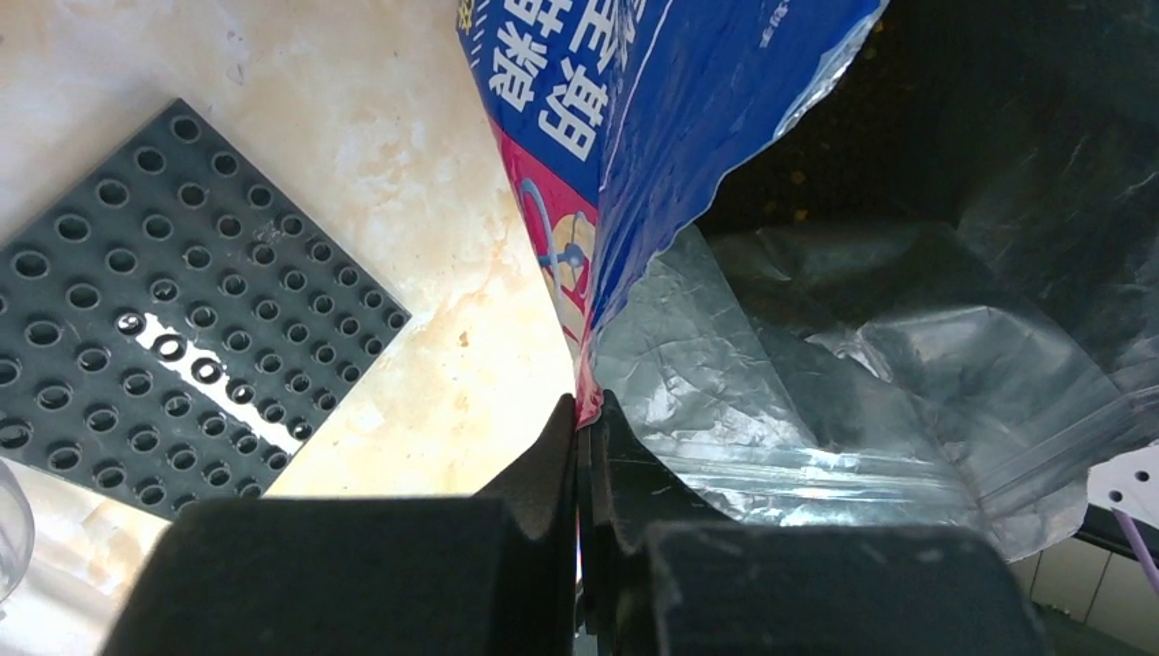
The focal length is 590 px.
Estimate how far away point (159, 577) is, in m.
0.03
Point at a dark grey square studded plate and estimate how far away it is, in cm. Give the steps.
Position in the image: (198, 324)
Endpoints: (33, 223), (288, 460)
Span in pixels = √((288 - 33)² + (460 - 223)²) = 348 px
Actual span ≈ 12.5 cm
Distance = focal length × actual span / span in pixels = 590 × 12.5 / 348 = 21.2 cm
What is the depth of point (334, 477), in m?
0.29
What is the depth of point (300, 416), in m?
0.26
